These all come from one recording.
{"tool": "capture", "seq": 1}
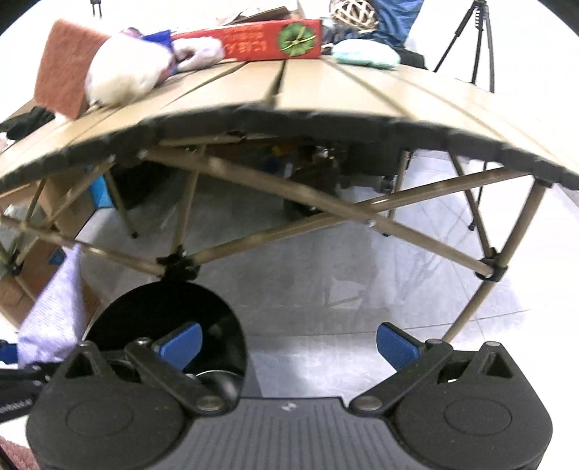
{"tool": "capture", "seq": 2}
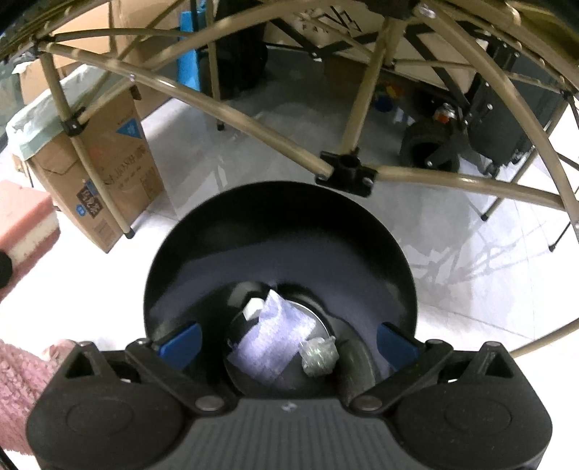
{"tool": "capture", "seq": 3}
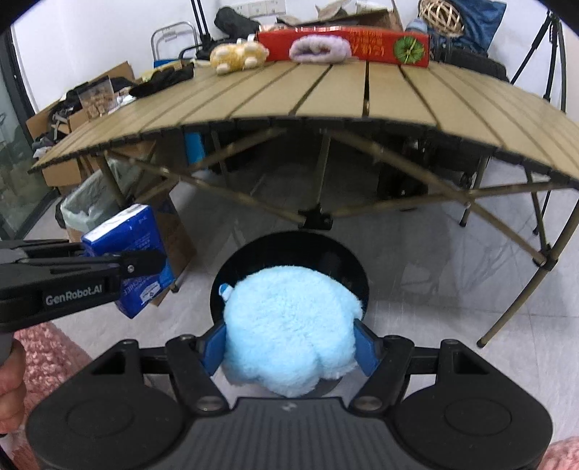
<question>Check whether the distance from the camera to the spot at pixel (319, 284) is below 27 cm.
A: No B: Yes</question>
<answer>B</answer>
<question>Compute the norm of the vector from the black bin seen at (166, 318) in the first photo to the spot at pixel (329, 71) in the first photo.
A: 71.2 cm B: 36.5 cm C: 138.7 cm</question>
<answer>B</answer>
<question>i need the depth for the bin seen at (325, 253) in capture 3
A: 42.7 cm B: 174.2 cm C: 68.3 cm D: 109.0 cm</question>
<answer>A</answer>
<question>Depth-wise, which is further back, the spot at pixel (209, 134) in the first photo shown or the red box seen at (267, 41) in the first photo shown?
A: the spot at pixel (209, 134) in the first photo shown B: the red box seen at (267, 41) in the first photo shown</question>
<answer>B</answer>
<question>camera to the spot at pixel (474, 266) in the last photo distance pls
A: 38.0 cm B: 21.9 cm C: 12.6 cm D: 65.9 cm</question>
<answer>D</answer>
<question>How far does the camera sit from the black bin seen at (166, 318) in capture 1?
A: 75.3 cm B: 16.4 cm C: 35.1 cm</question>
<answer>C</answer>
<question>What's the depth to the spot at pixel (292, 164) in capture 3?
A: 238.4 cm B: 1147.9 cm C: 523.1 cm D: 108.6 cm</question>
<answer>D</answer>
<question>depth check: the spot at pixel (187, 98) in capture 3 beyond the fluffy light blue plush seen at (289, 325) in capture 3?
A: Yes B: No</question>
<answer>A</answer>
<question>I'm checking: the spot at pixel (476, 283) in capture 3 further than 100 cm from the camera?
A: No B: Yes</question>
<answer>A</answer>
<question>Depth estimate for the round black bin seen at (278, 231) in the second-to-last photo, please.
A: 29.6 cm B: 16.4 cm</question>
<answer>A</answer>
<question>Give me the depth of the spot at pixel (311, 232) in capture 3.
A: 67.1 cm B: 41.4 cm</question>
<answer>B</answer>
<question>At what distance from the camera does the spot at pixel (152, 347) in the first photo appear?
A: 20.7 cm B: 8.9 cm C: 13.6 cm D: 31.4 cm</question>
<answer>B</answer>
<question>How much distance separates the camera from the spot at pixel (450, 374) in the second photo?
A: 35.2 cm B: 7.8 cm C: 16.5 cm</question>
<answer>B</answer>
